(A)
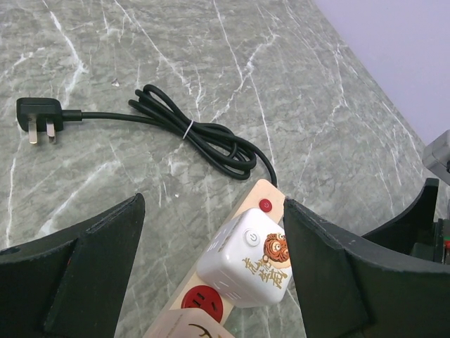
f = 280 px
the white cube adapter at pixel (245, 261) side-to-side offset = 2.1 centimeters right
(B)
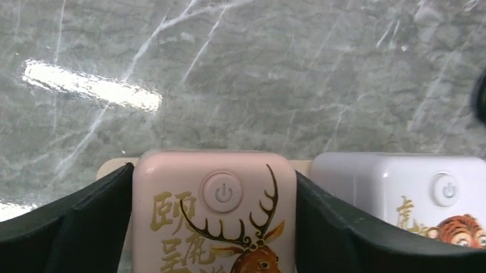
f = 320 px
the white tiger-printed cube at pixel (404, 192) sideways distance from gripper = 7.6 centimeters right
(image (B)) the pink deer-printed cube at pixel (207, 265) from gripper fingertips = 4.8 centimeters
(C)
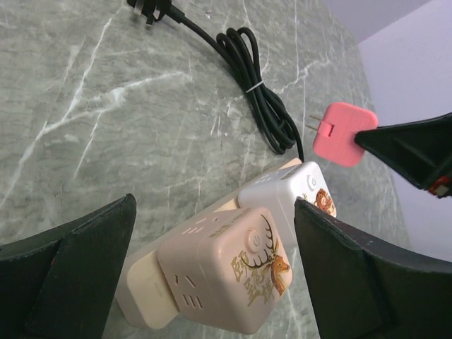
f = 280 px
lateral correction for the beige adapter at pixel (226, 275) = 0.7 centimeters right
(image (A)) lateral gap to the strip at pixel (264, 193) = 5.0 centimeters right
